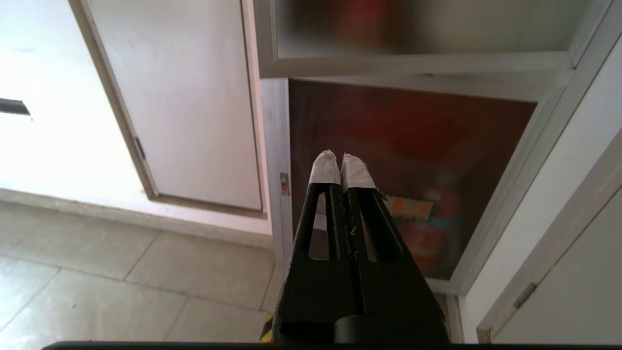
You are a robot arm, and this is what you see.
Q1. Could you estimate how far the surface at column 135, row 55 is from the camera? A rough figure will do. Say it as you would aloud.
A1. one hundred two centimetres

Q2. Could you estimate how far the surface at column 27, row 120 is from the camera? A rough figure will do. Say it as you would aloud.
A2. one hundred twenty-seven centimetres

Q3. Could you estimate how far the surface at column 186, row 167 is from the camera? A rough figure will do. Say it as you would aloud.
A3. one hundred twenty-nine centimetres

Q4. Could you estimate how far the surface at column 483, row 58 is from the camera? A rough figure will do. Say it as you would aloud.
A4. fifty-seven centimetres

Q5. Could you estimate how far the surface at column 102, row 95 is from the camera? A rough figure will do. Say it as you would aloud.
A5. one hundred eleven centimetres

Q6. Could you estimate how far the surface at column 457, row 192 is from the camera? A rough figure will do. Say it as you would aloud.
A6. eighty-four centimetres

Q7. So how far away from us is the surface at column 51, row 333 in this picture? A rough figure will do. Say it as you would aloud.
A7. one hundred thirteen centimetres

